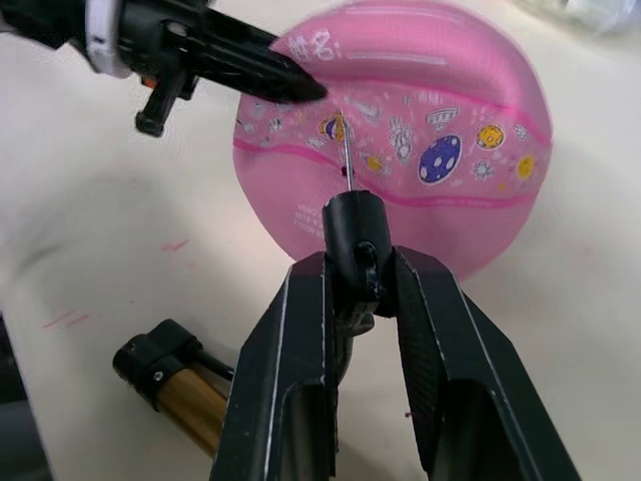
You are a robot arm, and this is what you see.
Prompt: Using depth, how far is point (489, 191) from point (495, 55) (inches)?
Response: Approx. 2.3 inches

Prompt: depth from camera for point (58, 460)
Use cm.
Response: Approx. 23.3 centimetres

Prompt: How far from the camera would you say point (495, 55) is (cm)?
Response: Approx. 16.8 centimetres

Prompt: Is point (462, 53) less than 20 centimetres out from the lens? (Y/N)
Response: Y

